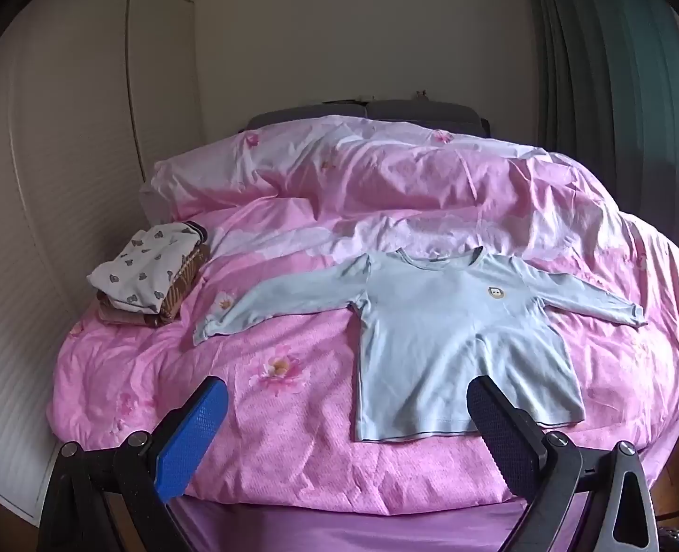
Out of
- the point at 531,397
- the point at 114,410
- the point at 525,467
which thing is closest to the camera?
the point at 525,467

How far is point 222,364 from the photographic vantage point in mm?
347

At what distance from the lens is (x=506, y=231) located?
1.873 ft

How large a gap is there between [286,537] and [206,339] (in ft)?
0.975

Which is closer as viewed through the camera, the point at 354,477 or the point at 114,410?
the point at 354,477

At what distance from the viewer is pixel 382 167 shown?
2.218ft

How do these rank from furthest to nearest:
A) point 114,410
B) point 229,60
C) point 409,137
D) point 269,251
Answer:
point 229,60 > point 409,137 > point 269,251 > point 114,410

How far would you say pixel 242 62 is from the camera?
5.943 ft

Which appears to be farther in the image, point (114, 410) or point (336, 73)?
point (336, 73)

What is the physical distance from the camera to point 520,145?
747 mm

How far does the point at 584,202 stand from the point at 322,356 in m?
0.695

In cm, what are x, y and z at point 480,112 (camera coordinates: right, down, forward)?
(115.9, -140.3, 193.4)

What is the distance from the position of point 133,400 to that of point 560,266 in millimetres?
844

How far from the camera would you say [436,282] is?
1.556ft

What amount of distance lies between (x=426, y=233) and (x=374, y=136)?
0.353 m

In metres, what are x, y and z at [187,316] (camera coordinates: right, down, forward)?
(-0.293, 0.074, 0.495)

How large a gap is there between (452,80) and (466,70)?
6.55 inches

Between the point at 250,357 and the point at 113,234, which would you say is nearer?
the point at 250,357

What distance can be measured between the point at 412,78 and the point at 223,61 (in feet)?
5.150

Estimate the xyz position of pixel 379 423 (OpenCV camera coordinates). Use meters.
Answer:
(0.043, 0.163, 0.287)

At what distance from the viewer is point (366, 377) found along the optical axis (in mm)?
326

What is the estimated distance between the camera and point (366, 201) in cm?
70.1

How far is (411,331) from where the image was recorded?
377mm
